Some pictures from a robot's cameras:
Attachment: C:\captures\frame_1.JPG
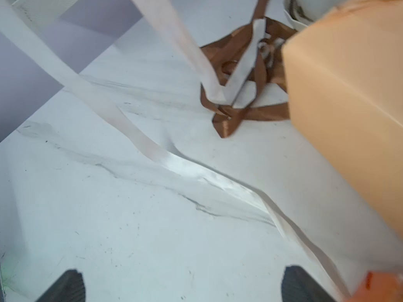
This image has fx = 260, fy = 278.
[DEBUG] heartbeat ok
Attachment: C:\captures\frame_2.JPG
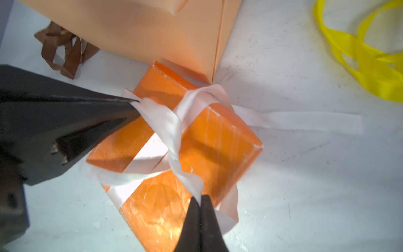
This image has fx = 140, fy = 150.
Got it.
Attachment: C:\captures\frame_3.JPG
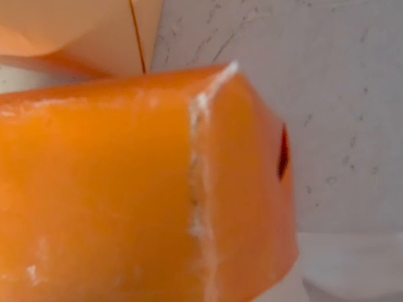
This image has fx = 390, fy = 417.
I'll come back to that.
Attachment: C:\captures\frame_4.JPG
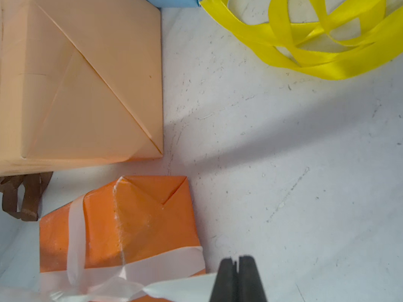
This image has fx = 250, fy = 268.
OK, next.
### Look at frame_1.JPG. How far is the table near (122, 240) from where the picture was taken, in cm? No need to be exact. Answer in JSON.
{"answer_cm": 33}

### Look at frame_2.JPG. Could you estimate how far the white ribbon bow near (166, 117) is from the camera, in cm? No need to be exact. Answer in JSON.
{"answer_cm": 11}

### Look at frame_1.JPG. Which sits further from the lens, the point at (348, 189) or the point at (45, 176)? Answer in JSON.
{"answer": "point at (45, 176)"}

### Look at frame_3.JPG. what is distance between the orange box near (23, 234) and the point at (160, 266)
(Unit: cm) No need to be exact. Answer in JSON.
{"answer_cm": 3}

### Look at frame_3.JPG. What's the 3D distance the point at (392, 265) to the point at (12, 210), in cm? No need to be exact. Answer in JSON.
{"answer_cm": 12}

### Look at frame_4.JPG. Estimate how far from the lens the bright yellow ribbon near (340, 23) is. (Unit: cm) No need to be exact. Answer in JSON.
{"answer_cm": 17}

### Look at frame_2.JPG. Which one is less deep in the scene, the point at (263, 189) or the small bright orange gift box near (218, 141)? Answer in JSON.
{"answer": "small bright orange gift box near (218, 141)"}

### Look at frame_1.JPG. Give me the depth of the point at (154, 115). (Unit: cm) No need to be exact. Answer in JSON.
{"answer_cm": 40}

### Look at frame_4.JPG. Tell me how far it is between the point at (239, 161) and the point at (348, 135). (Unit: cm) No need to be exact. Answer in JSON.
{"answer_cm": 9}

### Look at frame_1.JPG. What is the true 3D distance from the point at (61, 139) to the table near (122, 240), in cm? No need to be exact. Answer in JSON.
{"answer_cm": 22}

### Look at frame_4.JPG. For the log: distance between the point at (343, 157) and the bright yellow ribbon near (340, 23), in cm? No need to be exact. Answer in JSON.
{"answer_cm": 9}

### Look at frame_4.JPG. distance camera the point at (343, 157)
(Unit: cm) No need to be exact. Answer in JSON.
{"answer_cm": 17}

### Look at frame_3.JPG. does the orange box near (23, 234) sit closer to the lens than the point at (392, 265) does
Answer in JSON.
{"answer": true}

